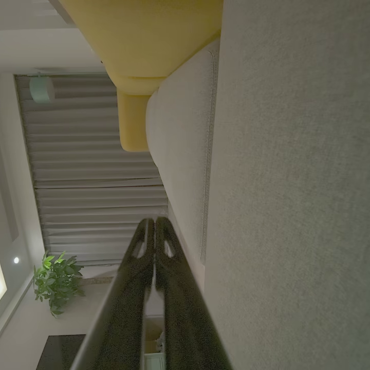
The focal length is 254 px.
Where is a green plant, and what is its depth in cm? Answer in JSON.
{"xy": [57, 279], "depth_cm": 334.4}
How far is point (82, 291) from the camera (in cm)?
373.1
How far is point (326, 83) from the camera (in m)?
0.14
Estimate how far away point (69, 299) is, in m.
3.55
